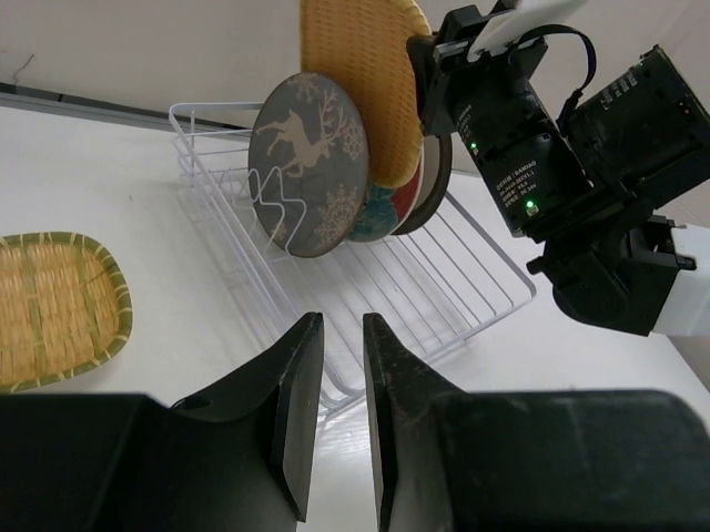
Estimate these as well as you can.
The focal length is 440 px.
Input: Find the distance between the woven yellow plate located at 64,299 and the camera.
Output: approx. 41.6 cm
Input: lateral offset of the woven yellow plate located at 64,299 from the gripper fingers?
Output: left: 27.8 cm
